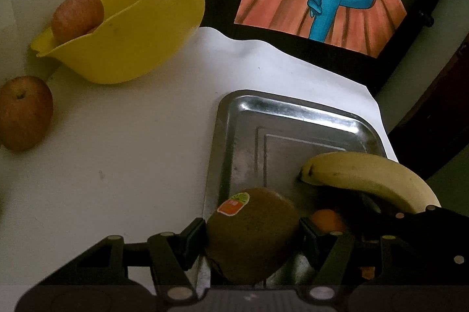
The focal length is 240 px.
Q: Which side of the kiwi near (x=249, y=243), right or left as the camera sees it, would you poke so that it slides farther from the small brown round fruit near (x=79, y=13)?
[A] left
[B] right
A: A
Q: Would panning the wrist camera slightly left bring the small brown round fruit near (x=79, y=13) nearer the image centre?
[A] yes
[B] no
A: A
